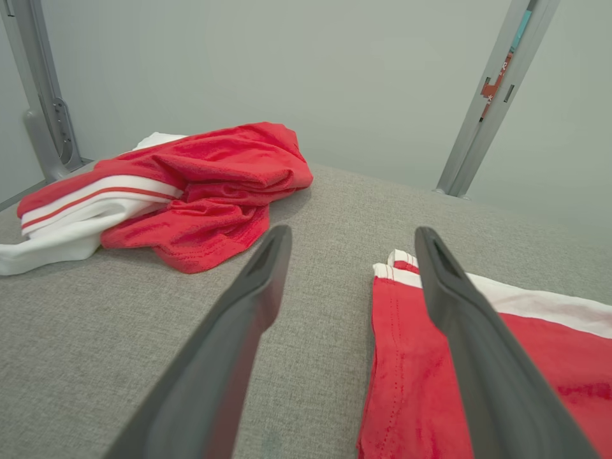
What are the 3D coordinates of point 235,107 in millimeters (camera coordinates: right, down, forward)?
(-160, -282, 725)

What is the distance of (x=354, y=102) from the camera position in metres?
0.655

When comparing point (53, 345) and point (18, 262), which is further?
point (18, 262)

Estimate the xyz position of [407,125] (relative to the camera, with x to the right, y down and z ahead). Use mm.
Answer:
(222, -229, 655)

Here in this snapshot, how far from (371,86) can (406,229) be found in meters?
0.428

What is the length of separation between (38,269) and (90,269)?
35 millimetres

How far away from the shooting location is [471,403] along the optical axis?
62 millimetres

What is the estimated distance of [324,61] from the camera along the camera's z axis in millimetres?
624

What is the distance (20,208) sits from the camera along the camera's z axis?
256 mm

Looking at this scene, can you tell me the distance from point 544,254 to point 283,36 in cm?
60.1

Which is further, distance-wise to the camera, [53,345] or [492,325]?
[53,345]

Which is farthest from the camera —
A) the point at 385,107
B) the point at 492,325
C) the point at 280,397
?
the point at 385,107

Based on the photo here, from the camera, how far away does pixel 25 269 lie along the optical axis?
0.775 ft

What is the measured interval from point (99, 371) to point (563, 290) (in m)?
0.379

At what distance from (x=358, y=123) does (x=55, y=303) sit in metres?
0.608

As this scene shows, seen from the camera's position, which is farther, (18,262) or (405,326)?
(18,262)

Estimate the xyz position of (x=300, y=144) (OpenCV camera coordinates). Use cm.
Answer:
(-1.1, -20.3, 73.6)

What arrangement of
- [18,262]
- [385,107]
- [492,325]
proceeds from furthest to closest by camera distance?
[385,107] → [18,262] → [492,325]

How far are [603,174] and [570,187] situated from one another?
2.76 inches

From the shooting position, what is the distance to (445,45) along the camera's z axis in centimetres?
55.3

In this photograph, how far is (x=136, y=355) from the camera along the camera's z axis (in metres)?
0.198

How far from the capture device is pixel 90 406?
176mm

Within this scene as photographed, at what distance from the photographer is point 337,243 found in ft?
0.955
